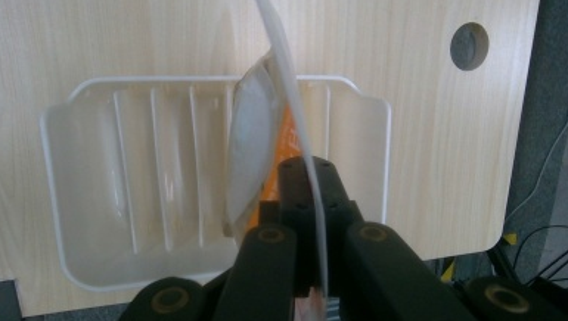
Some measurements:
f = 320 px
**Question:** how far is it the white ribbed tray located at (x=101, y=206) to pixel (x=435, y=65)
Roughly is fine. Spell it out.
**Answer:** thirty-seven centimetres

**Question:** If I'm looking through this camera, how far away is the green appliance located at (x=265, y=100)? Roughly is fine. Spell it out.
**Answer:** not in this picture

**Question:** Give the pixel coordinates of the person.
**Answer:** not in the image

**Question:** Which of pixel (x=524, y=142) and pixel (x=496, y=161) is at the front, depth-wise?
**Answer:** pixel (x=496, y=161)

